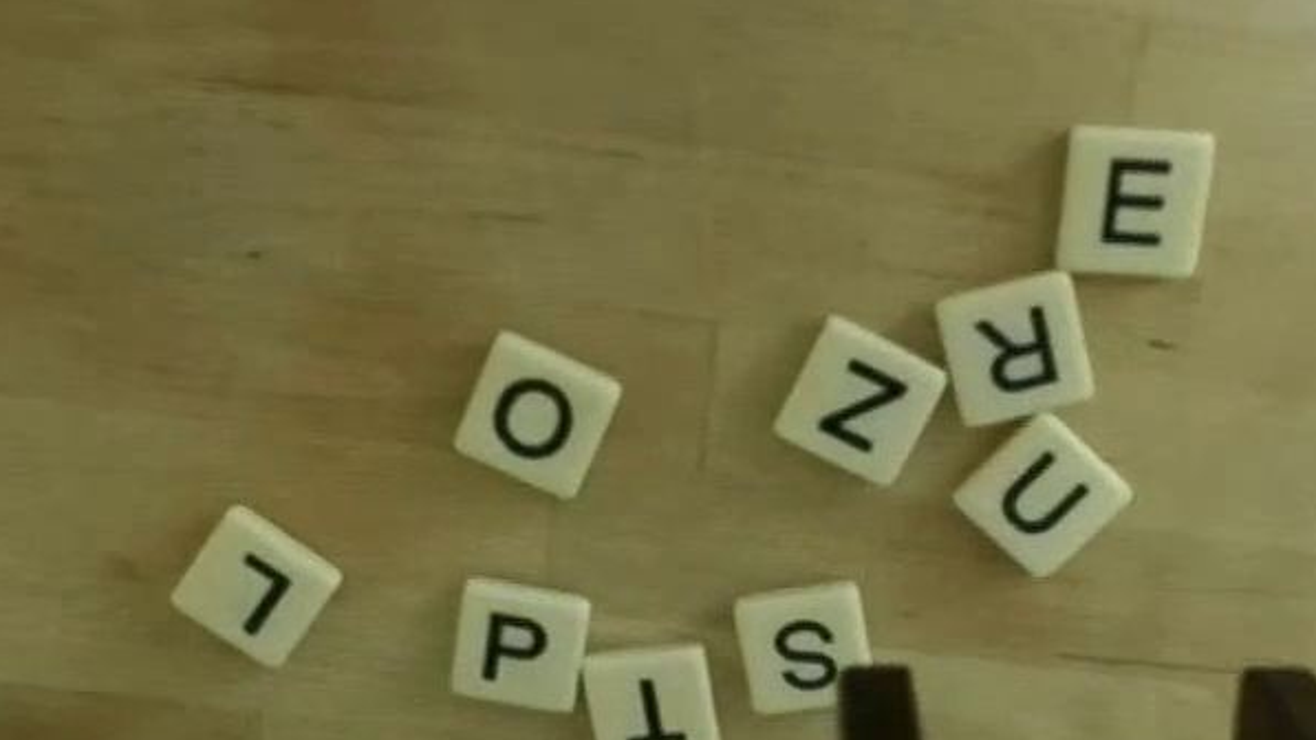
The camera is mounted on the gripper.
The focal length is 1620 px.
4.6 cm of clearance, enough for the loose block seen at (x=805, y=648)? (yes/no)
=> Yes.
